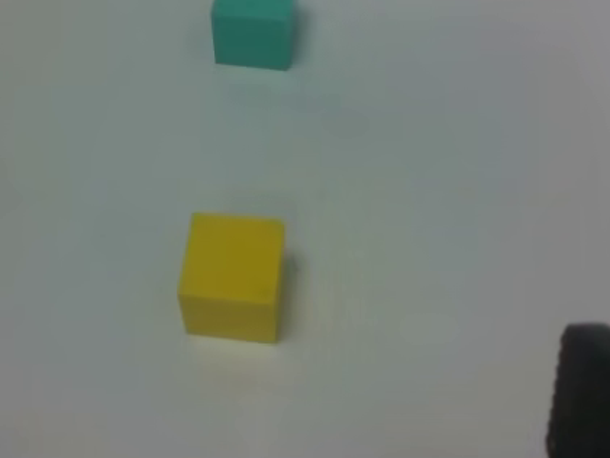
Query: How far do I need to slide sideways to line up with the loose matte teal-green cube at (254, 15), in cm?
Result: right 2.3 centimetres
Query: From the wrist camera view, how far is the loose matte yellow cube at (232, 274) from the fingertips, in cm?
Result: around 20.1 centimetres
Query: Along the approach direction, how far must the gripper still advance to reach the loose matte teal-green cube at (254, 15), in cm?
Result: around 30.1 centimetres
